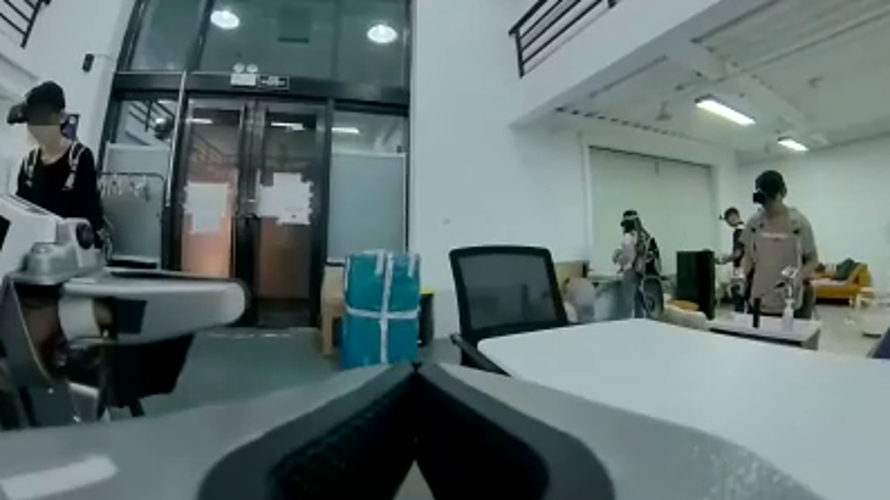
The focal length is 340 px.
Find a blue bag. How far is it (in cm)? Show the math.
Pixel: (382, 308)
Edge pixels: (345, 308), (417, 312)
Apparent size = √((417 − 345)² + (312 − 308)²) = 72 px
True size ≈ 52.4 cm
Distance from the camera = focal length × true size / apparent size = 340 × 52.4 / 72 = 247.4 cm
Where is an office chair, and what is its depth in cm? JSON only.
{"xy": [505, 294], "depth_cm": 132.9}
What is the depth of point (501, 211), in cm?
370.0
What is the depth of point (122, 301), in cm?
14.0
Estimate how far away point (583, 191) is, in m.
3.987
